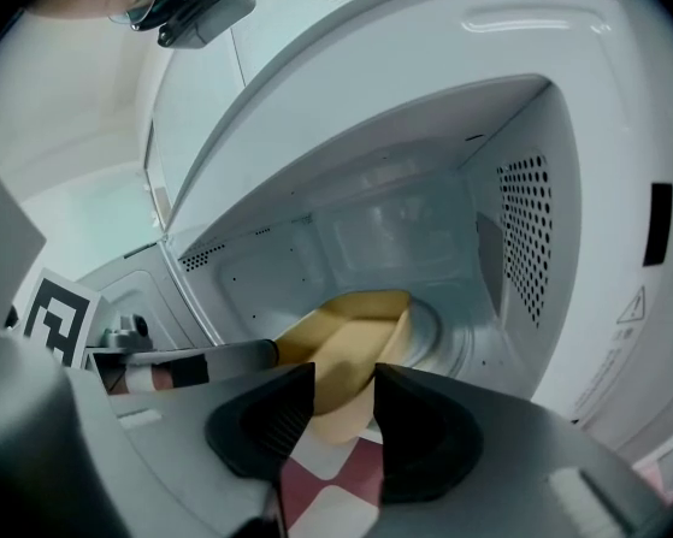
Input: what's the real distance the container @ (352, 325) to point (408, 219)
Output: 20.3 cm
